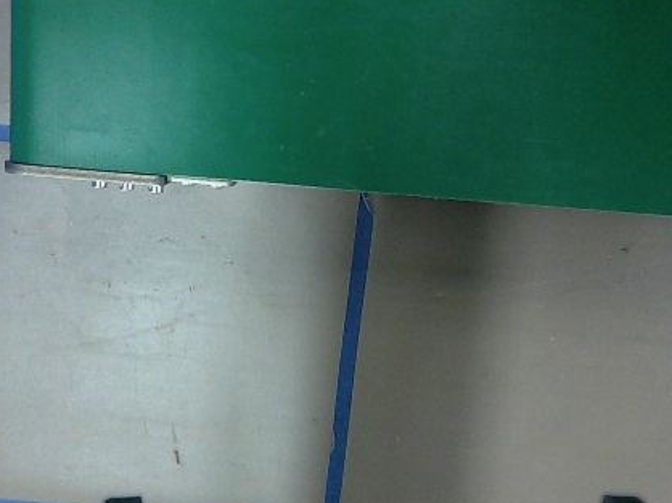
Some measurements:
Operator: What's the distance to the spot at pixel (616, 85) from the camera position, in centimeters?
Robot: 37.1 cm
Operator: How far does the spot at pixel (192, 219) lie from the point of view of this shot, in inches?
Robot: 17.6 in
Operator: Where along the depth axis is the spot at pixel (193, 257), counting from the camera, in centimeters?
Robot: 45.1 cm
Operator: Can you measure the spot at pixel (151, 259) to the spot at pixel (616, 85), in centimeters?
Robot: 27.7 cm
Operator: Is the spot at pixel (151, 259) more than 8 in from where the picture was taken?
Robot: Yes
